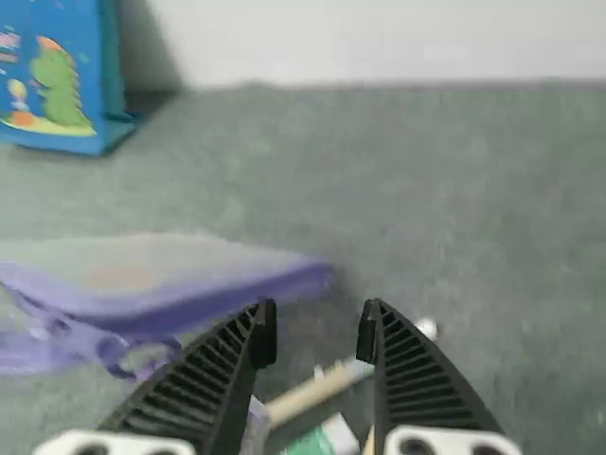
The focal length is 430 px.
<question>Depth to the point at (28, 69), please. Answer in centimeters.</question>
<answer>about 51.2 cm</answer>
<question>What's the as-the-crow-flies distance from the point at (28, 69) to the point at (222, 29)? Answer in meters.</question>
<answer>about 0.241 m</answer>
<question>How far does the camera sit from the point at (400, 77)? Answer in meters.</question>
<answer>about 0.470 m</answer>
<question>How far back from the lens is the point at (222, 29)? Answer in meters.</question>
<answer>about 0.495 m</answer>
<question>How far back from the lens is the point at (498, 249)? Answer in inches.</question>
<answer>about 11.7 in</answer>
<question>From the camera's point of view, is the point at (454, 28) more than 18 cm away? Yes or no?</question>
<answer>yes</answer>
